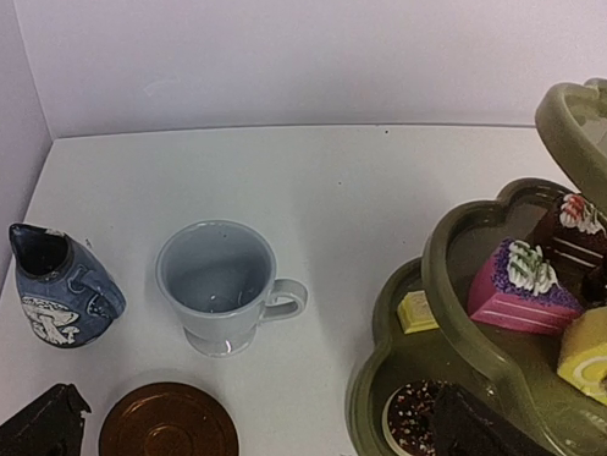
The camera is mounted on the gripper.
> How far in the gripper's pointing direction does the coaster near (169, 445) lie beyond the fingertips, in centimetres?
10.9 cm
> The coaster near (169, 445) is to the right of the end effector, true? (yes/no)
No
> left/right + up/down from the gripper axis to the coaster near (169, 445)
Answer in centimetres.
Left: 7.0 cm and down: 20.2 cm
